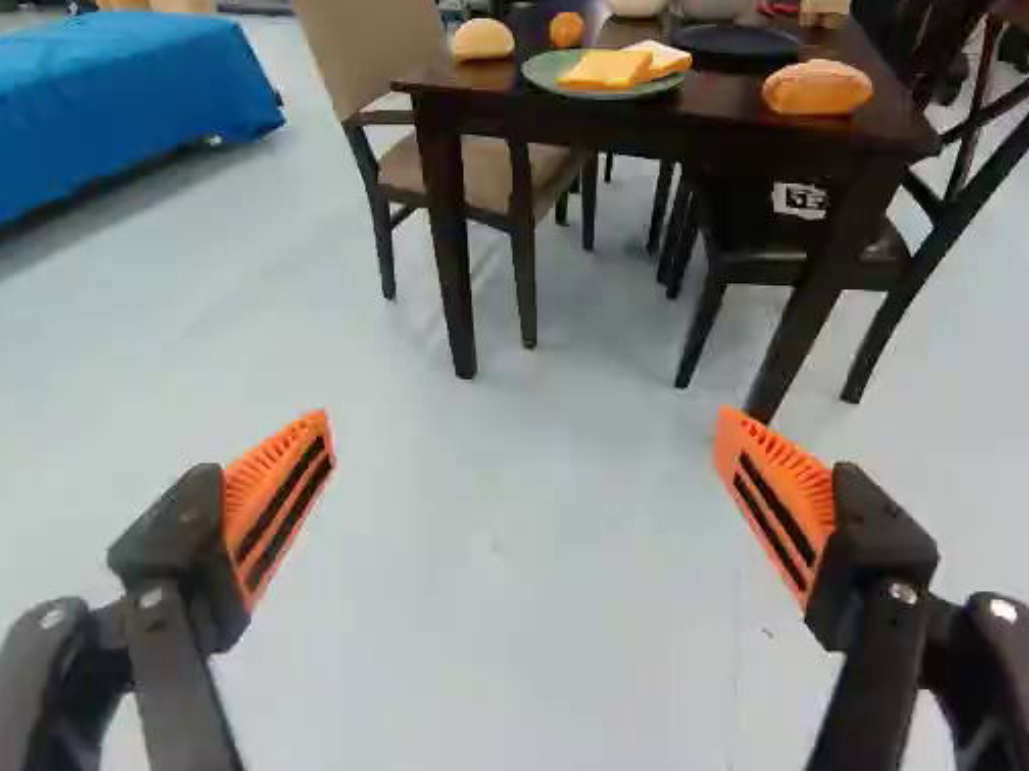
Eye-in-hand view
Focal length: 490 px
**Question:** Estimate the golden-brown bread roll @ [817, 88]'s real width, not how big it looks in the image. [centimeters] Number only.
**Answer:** 7.3

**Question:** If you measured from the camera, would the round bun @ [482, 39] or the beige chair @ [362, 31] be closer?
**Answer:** round bun

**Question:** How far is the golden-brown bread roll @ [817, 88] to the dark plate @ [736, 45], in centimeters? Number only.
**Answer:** 35.6

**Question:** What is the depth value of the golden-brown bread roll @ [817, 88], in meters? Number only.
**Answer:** 0.618

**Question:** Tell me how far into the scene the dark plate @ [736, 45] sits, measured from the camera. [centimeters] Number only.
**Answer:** 89.9

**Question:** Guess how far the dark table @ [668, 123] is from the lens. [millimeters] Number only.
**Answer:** 666

